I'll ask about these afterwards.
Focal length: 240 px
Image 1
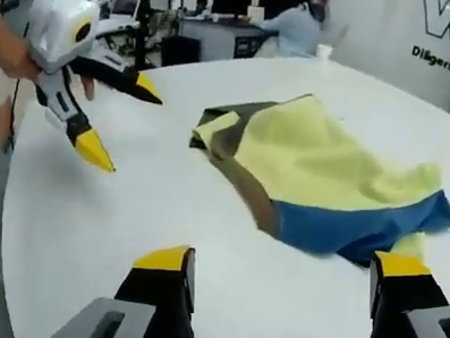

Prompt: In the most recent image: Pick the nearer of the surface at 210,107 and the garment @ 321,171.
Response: The garment @ 321,171, it seems.

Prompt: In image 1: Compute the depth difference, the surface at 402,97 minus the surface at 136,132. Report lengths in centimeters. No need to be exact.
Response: My estimate is 28 centimetres.

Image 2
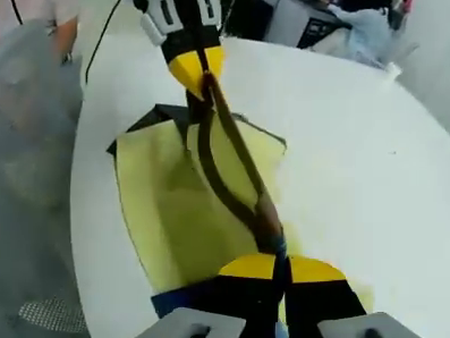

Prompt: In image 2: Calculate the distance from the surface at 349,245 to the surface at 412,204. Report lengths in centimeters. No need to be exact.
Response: It's about 20 centimetres.

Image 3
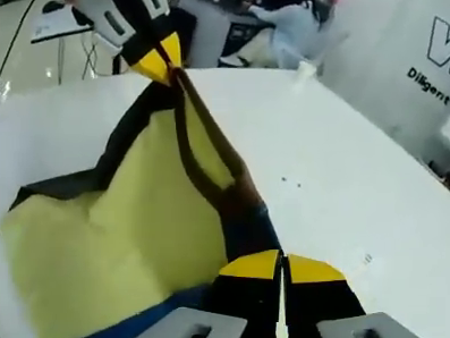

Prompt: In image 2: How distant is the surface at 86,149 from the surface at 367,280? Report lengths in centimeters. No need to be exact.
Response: About 40 centimetres apart.

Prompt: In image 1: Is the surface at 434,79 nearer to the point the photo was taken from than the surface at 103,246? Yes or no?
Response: no

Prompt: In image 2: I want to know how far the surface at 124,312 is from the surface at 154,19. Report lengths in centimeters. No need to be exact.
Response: My estimate is 26 centimetres.

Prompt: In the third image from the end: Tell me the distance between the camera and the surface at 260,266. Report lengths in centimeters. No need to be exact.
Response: That's 19 centimetres.

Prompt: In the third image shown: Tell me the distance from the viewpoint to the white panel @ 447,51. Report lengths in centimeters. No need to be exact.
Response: The depth is 132 centimetres.

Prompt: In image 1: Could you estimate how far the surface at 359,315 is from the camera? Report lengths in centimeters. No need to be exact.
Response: Around 15 centimetres.

